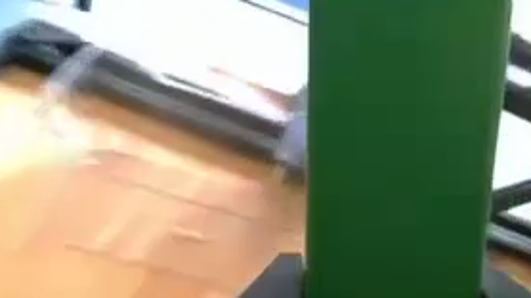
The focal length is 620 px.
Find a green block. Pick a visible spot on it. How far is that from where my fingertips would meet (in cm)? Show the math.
Where the fingertips would meet: at (387, 286), depth ~ 11.0 cm
Green block: at (407, 58), depth ~ 8.0 cm
Forward = object depth - fingertip depth = 8.0 - 11.0 = -3.0 cm
Right of the fingertips ~ 0.0 cm
Down from the fingertips ~ -3.4 cm
Total distance = sqrt(forward**2 + right**2 + down**2) = sqrt((-3.0)**2 + 0.0**2 + (-3.4)**2) = 4.5 cm
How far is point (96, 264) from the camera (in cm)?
48.7
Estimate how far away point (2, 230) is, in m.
0.482
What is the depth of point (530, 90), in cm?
99.3
